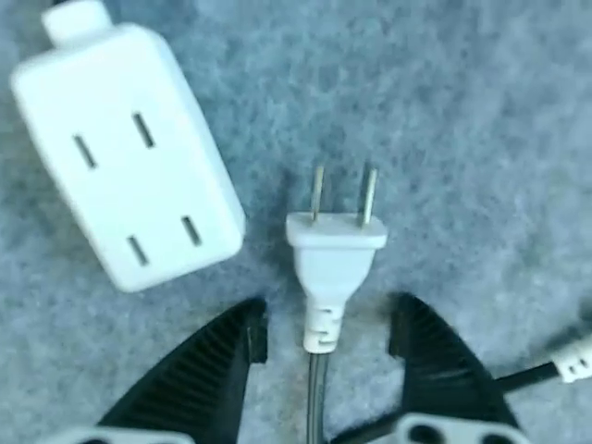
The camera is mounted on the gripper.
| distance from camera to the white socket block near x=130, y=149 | 8 cm |
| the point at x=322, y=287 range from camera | 10 cm |
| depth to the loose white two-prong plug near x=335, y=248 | 10 cm |
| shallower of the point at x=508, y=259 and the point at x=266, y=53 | The point at x=266, y=53 |
